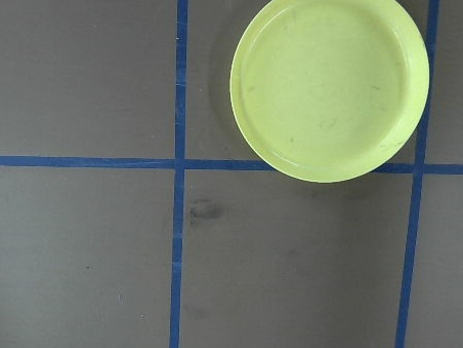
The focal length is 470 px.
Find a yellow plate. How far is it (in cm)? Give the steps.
Position in the image: (330, 79)
Endpoints: (256, 154), (402, 7)
Size in the image = sqrt((402 - 256)**2 + (154 - 7)**2) = 207 px
True size ~ 18.6 cm
Distance = focal length * true size / size in the image = 470 * 18.6 / 207 = 42.2 cm
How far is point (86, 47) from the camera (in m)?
0.46
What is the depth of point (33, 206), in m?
0.48
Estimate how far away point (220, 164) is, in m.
0.47
